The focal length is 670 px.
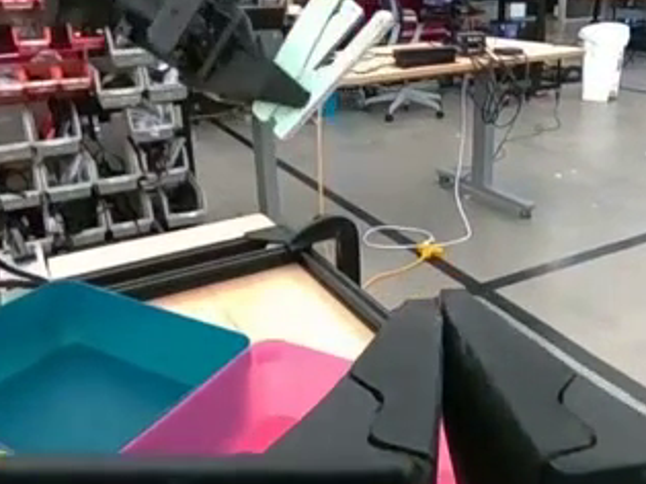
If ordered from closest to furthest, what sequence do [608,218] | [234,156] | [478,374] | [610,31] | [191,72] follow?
[478,374] < [191,72] < [608,218] < [234,156] < [610,31]

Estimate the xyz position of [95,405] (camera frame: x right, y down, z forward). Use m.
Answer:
(-0.197, 0.141, 0.603)

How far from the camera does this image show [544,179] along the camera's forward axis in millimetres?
3475

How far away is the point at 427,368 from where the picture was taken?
0.076 metres

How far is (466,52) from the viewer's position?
2.808 m

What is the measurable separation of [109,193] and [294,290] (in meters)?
1.683

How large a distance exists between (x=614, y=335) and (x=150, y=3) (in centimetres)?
204.2

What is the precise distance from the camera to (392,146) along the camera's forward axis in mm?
4184

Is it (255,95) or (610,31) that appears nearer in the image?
(255,95)

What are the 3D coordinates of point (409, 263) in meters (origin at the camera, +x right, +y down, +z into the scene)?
(0.353, 0.085, 2.684)

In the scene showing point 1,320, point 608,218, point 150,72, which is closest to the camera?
point 1,320

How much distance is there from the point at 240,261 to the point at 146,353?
8.11 inches

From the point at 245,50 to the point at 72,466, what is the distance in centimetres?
45.3

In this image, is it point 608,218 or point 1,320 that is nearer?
point 1,320

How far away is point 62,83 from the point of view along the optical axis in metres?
2.160

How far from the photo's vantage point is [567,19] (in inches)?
218.98

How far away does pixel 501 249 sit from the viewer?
8.993 ft

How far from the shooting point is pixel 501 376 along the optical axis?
0.242 ft

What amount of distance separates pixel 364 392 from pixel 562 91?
18.345ft

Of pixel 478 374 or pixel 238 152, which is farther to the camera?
pixel 238 152

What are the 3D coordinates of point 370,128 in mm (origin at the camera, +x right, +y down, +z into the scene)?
(334, -791, 4572)

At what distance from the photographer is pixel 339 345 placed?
2.177ft
